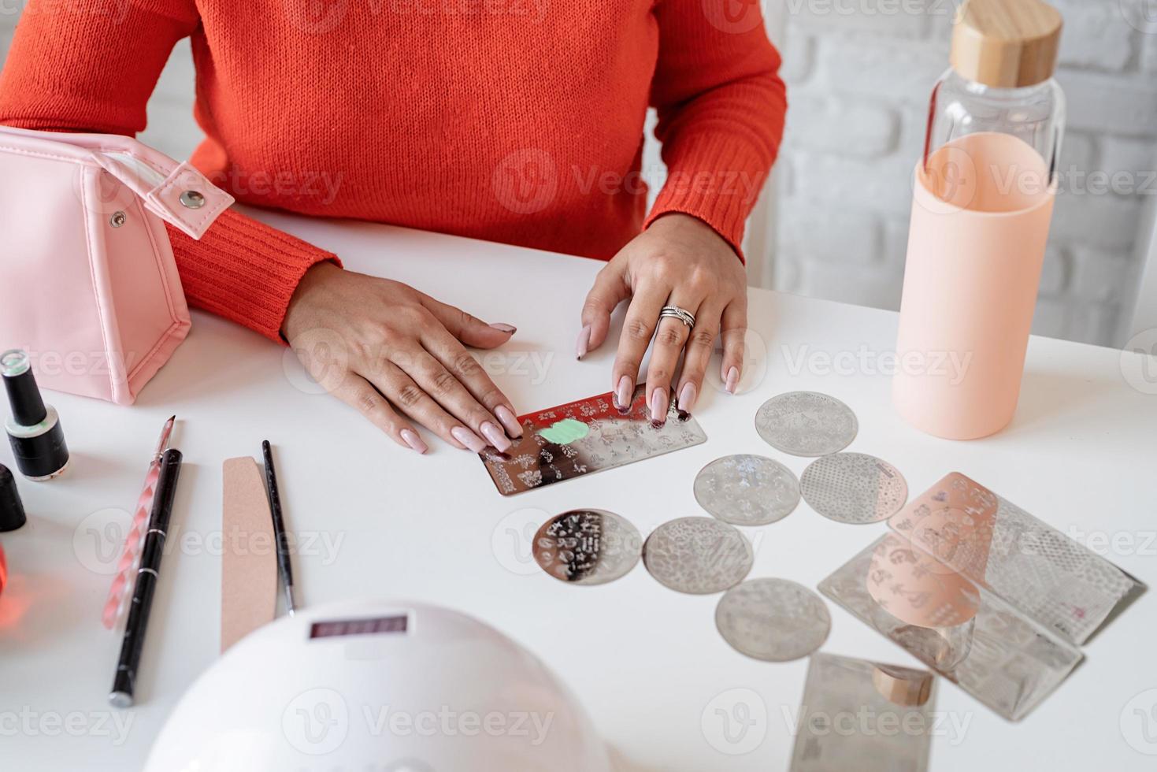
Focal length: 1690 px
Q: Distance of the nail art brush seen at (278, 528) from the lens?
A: 0.85m
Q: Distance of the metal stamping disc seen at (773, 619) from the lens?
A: 0.80m
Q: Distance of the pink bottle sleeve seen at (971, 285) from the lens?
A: 0.84m
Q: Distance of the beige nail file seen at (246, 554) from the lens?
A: 0.84m
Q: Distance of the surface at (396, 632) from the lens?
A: 0.67m
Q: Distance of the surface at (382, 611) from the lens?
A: 0.68m
